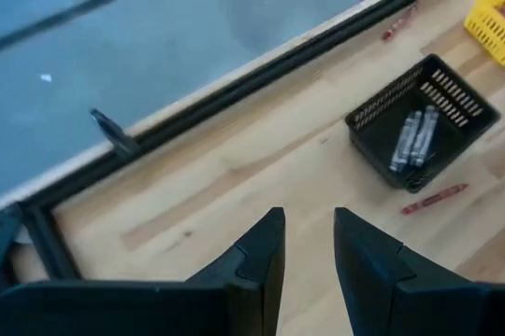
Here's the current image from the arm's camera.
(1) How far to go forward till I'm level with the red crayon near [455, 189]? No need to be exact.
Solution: 25 cm
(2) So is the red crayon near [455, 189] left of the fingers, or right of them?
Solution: right
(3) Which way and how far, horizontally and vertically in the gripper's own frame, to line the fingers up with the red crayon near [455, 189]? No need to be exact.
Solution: right: 20 cm, then down: 10 cm
